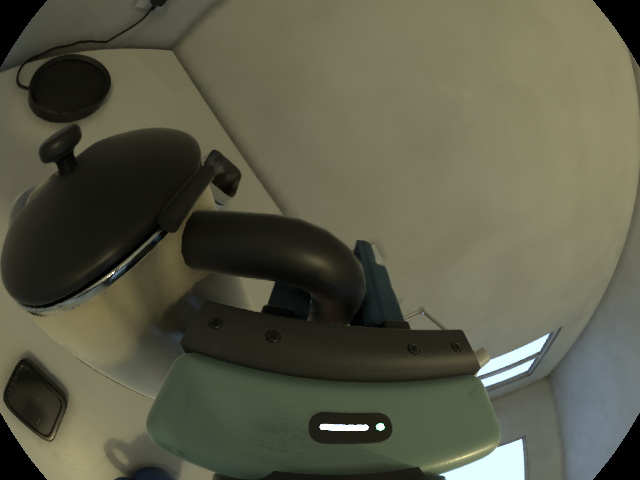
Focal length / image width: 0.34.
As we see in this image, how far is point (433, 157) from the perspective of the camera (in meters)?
0.49

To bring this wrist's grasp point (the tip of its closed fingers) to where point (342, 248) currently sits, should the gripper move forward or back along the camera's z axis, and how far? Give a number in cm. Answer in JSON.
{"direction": "back", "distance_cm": 7.6}

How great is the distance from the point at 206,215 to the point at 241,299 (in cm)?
8.2

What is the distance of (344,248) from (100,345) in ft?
0.32

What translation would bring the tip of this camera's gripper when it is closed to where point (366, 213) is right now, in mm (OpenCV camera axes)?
(125, -86, 465)

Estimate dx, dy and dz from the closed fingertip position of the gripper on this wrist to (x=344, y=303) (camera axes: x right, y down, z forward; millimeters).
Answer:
(1, 15, -70)

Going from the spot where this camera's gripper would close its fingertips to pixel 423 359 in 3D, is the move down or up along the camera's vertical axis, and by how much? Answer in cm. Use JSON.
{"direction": "down", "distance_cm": 2.7}

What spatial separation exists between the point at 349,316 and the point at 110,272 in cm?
9.1

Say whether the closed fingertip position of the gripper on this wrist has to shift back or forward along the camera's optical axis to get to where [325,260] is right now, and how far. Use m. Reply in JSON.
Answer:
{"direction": "back", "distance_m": 0.083}

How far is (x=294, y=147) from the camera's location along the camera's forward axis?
54.1 centimetres

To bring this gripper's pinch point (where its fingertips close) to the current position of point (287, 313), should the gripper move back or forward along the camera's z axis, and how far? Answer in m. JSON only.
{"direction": "back", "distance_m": 0.076}

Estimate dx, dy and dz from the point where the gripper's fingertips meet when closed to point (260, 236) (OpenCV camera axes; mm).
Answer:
(-27, -11, -87)

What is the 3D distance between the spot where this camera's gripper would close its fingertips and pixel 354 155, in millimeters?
446

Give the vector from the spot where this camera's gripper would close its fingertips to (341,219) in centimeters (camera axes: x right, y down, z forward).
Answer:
(5.5, -7.0, 49.0)

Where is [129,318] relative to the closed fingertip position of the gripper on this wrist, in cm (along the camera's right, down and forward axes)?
(-7.0, 1.6, -10.4)

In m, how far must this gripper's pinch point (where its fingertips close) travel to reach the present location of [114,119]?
0.45

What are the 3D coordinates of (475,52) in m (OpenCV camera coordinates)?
(0.383, -0.462, 0.296)

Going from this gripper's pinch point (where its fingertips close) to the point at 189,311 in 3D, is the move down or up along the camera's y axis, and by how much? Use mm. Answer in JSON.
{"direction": "down", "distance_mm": 19}

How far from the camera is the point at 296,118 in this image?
495 mm

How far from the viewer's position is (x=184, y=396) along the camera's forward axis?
3.4cm
